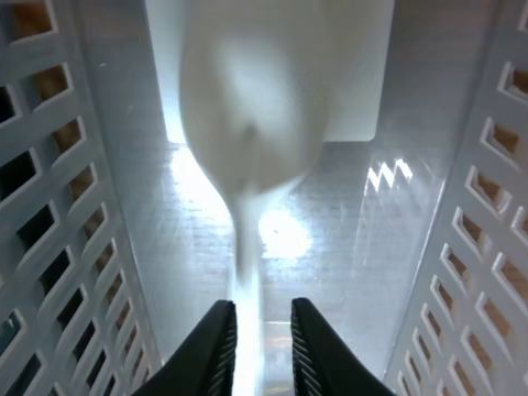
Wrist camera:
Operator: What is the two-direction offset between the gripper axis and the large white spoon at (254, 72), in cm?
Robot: left by 0.1 centimetres, up by 6.3 centimetres
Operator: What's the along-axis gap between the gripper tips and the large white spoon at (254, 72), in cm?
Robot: 1.9 centimetres
